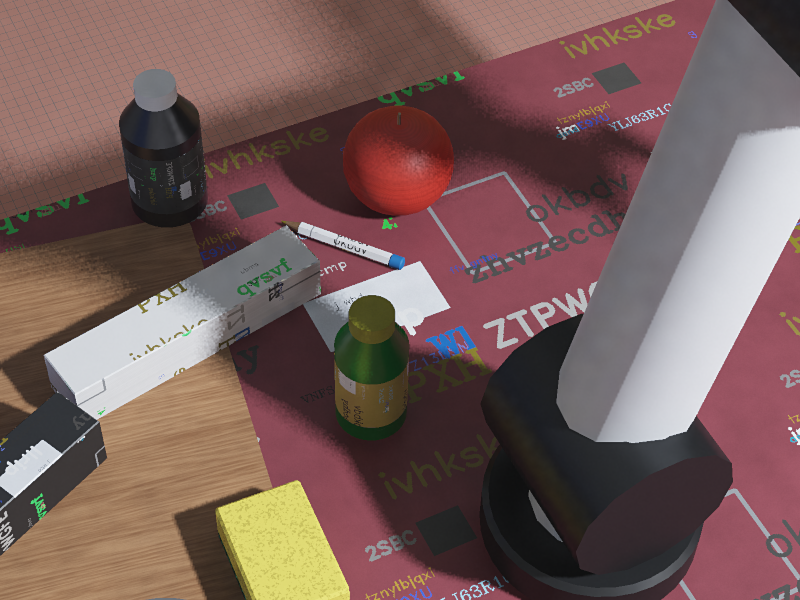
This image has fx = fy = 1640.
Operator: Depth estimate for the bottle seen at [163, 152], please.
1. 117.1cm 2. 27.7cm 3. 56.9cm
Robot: 1. 117.1cm
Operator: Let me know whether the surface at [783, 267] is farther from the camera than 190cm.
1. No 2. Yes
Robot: 1. No
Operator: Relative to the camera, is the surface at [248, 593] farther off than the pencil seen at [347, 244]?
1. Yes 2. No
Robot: 2. No
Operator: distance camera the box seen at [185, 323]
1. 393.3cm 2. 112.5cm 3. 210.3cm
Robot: 2. 112.5cm
